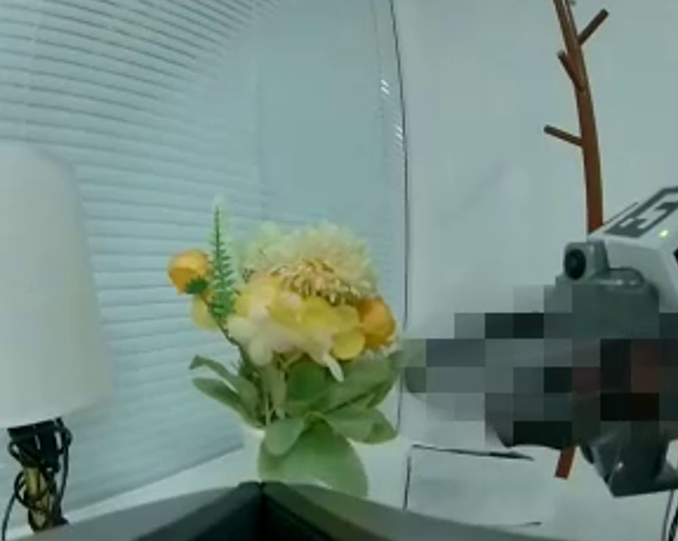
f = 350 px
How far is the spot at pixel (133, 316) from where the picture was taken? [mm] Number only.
388
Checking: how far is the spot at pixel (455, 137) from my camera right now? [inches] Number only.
37.8
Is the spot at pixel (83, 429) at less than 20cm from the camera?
no
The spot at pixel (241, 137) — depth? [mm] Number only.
538
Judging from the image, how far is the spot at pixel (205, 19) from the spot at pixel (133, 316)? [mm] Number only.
475
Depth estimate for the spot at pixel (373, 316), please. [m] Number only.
0.206
